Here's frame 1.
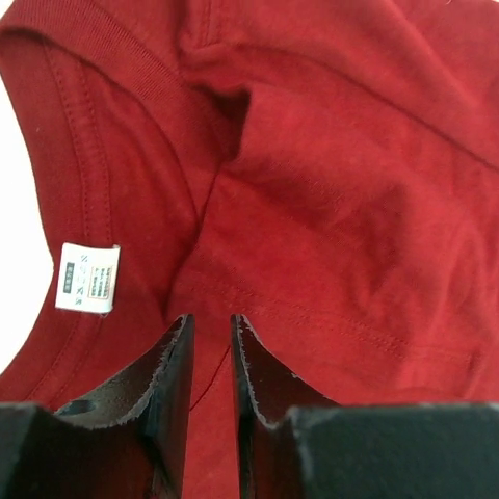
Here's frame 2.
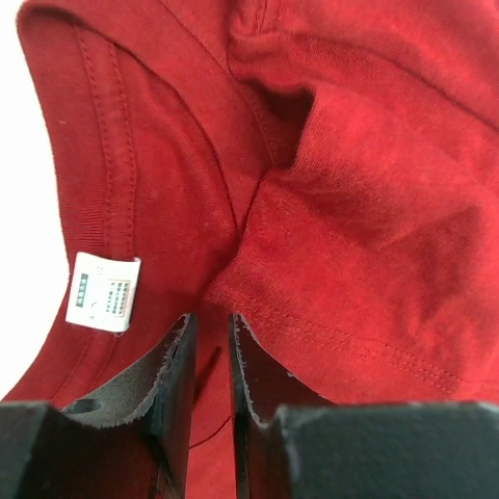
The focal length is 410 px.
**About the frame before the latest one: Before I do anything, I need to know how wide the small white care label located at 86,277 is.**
2.1 centimeters.

